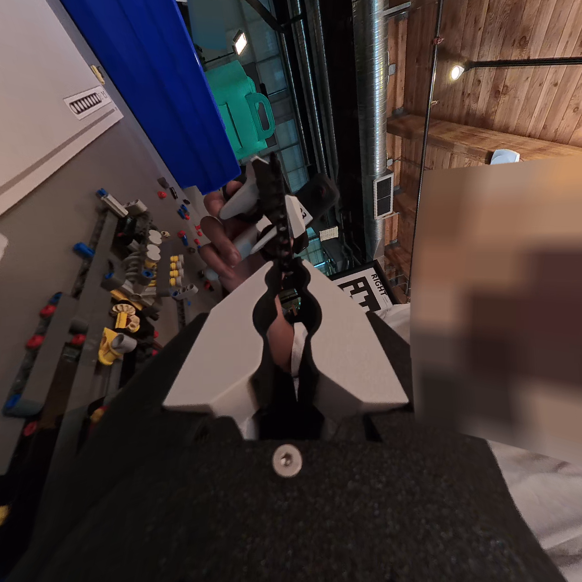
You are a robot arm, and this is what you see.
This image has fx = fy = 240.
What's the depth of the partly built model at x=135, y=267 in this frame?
That's 162 mm.
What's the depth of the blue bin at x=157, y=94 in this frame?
That's 303 mm.
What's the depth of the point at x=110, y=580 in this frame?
That's 36 mm.
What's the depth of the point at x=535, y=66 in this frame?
That's 2104 mm.
